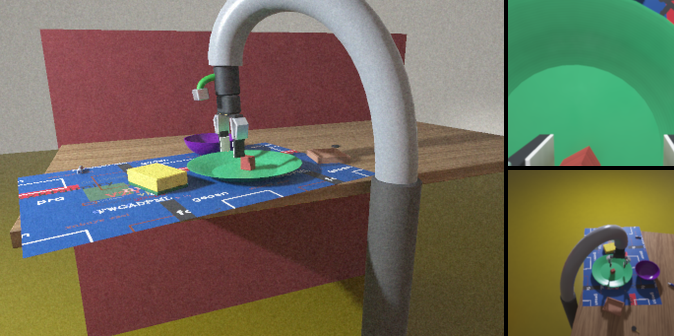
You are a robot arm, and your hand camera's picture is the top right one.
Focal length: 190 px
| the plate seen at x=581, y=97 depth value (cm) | 16.2 |
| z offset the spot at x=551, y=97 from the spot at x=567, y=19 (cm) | 2.2 |
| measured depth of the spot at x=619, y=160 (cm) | 16.2 |
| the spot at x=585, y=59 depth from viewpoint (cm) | 15.6 |
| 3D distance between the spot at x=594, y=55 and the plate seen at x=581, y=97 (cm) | 3.7 |
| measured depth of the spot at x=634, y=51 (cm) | 14.2 |
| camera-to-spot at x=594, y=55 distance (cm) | 15.3 |
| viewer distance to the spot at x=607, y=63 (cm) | 15.3 |
